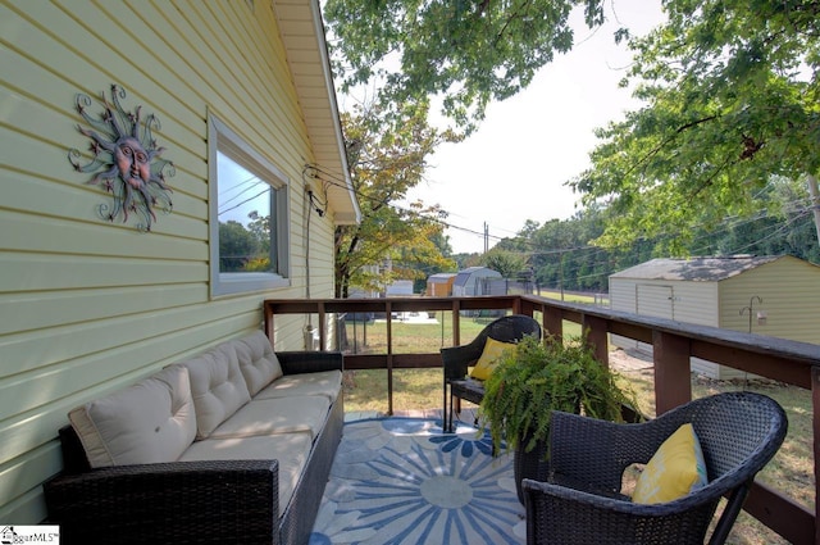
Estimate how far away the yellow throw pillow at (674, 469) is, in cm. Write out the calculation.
Endpoints: (682, 424), (682, 497)
Actual span ~ 24.1 cm
Span in pixels = 497 - 424 = 73 px
Focal length ~ 380 px
Depth = focal length * actual span / span in pixels = 380 * 24.1 / 73 = 125.5 cm
